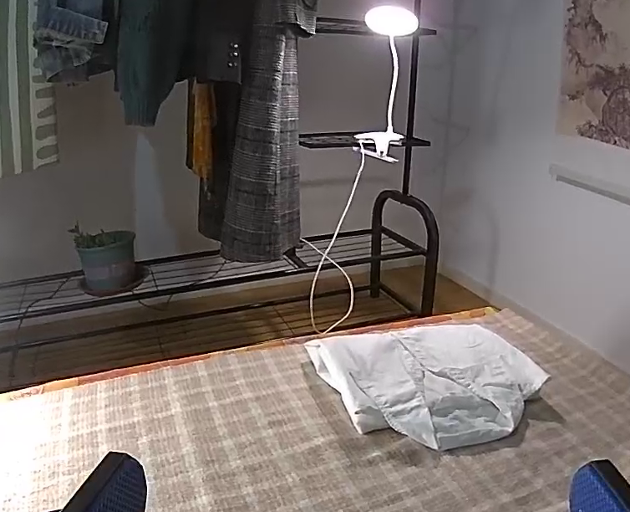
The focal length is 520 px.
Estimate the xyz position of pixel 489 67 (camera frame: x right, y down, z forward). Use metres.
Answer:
(0.523, -0.596, 1.468)

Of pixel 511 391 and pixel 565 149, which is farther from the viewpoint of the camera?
pixel 565 149

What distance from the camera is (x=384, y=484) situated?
456mm

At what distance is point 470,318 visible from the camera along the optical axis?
84.2cm

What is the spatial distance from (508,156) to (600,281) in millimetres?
478

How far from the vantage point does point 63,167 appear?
1328 millimetres

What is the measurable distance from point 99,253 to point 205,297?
1.678 feet

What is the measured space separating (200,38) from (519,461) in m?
0.828

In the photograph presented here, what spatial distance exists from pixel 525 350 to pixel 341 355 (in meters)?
0.282

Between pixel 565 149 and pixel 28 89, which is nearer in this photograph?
pixel 28 89

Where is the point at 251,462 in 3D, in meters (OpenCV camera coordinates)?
(-0.066, 0.204, 0.489)

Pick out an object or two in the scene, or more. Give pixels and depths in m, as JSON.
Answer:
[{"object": "white clip-on lamp", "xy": [391, 20], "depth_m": 0.955}, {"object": "folded white cotton shirt", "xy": [429, 385], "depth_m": 0.595}]

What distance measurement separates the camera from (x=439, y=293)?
1721mm

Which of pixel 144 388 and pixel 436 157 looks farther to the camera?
pixel 436 157

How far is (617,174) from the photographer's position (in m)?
1.100

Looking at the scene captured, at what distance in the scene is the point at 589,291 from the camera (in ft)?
4.056

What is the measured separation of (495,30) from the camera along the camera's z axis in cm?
141.2

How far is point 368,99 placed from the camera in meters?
1.622
